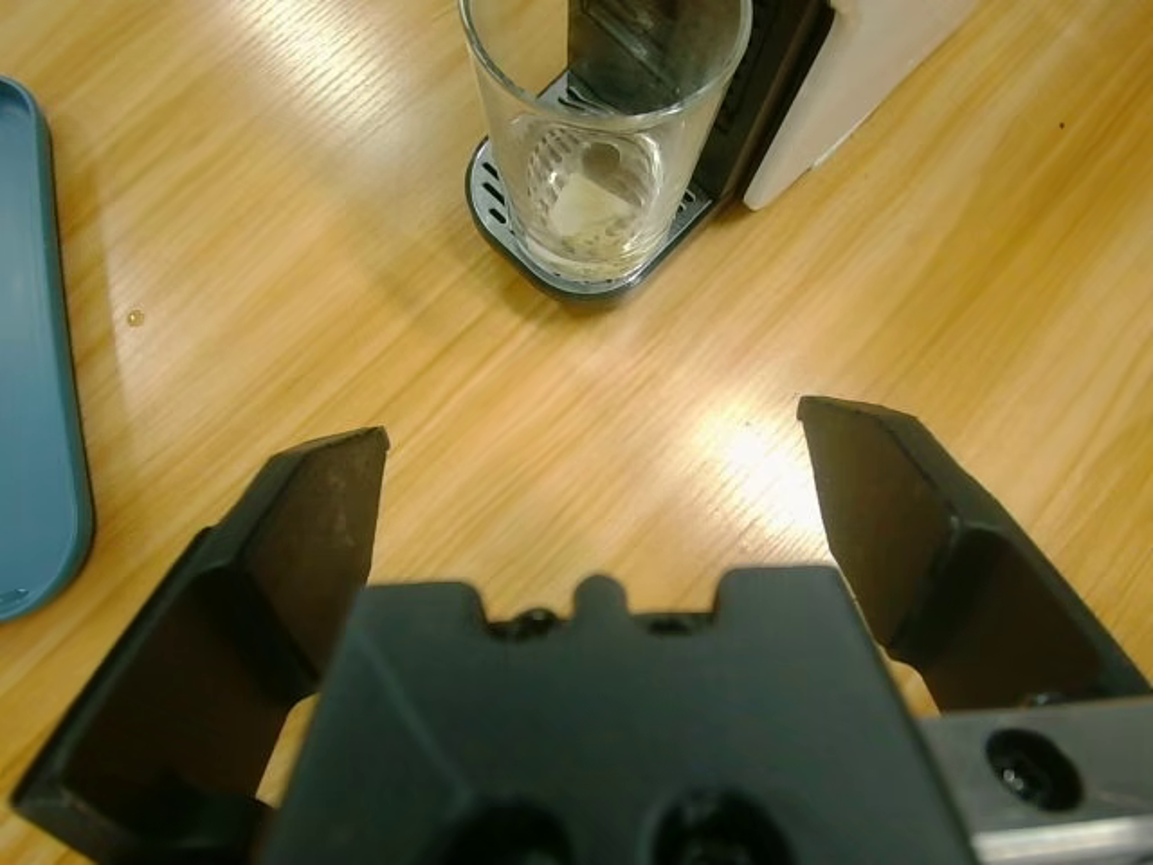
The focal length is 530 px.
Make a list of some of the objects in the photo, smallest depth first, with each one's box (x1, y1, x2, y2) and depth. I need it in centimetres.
black coffee machine: [467, 0, 976, 301]; 16.4 cm
blue plastic tray: [0, 77, 94, 620]; 20.4 cm
clear drinking glass: [459, 0, 751, 283]; 21.6 cm

